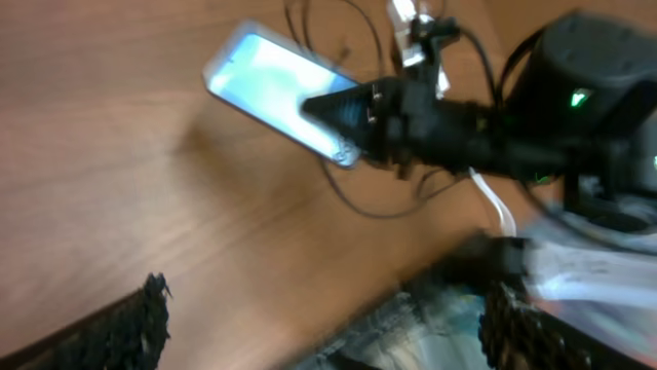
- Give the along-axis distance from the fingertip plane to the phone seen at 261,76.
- 24.0 cm.
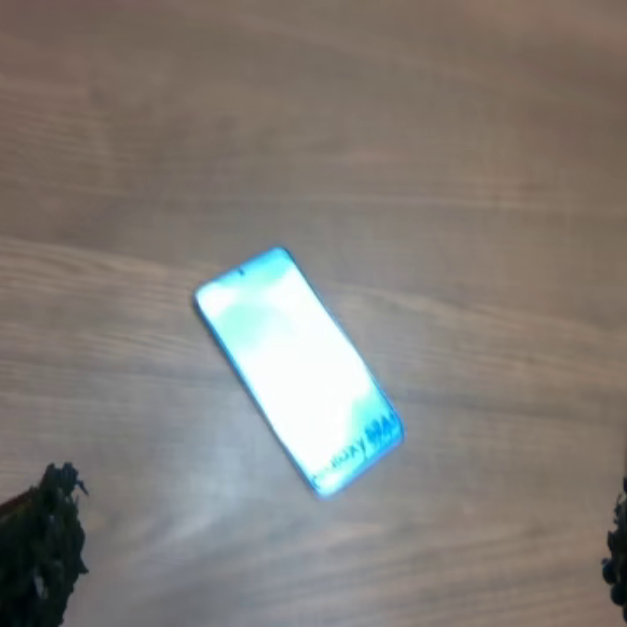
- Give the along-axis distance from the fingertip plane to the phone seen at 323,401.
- 24.4 cm.
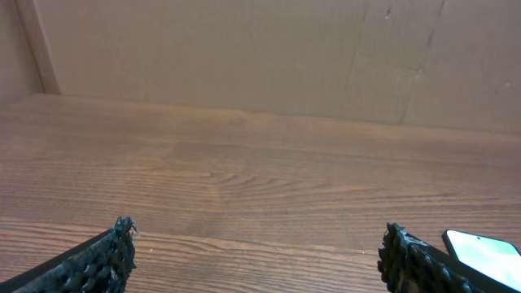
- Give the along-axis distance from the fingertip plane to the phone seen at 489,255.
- 14.1 cm.
